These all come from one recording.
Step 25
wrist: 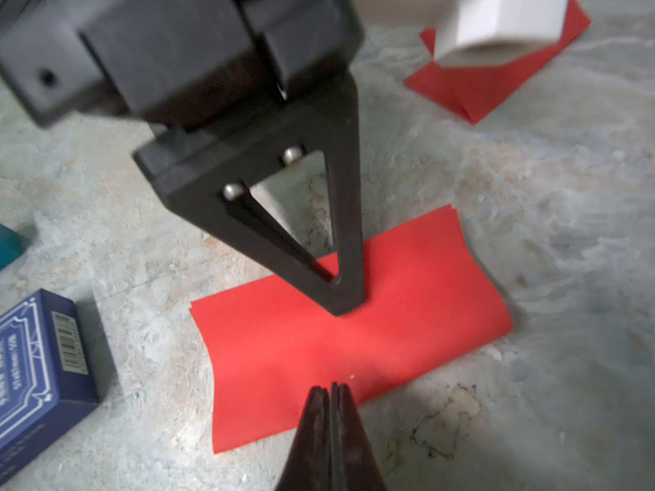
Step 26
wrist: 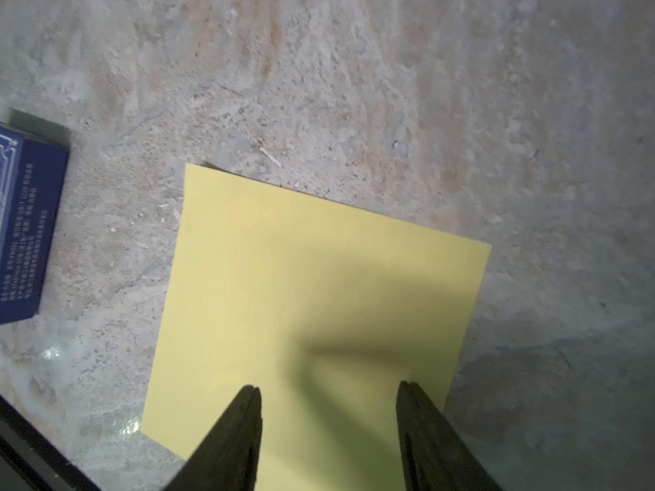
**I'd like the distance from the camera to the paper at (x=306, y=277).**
11 centimetres, roughly.

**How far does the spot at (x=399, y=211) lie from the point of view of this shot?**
Roughly 10 centimetres from the viewpoint.

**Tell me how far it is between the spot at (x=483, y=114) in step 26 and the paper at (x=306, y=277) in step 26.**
They're about 8 centimetres apart.

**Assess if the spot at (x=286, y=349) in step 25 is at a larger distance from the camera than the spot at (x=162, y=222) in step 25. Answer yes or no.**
no

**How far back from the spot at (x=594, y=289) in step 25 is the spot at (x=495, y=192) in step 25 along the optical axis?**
by 3 centimetres

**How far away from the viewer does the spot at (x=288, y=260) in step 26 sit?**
Approximately 11 centimetres.

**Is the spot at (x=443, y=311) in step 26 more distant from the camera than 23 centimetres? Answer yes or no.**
no

